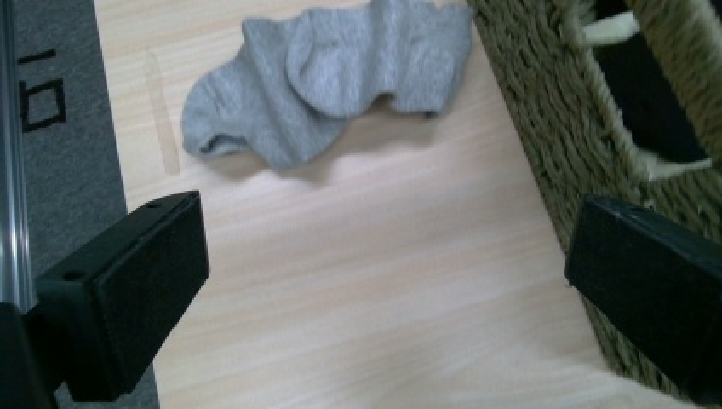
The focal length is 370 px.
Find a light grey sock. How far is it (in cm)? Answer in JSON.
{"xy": [387, 46], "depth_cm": 19.5}
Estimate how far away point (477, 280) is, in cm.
20.9
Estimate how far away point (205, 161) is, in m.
0.228
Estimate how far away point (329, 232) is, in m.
0.217
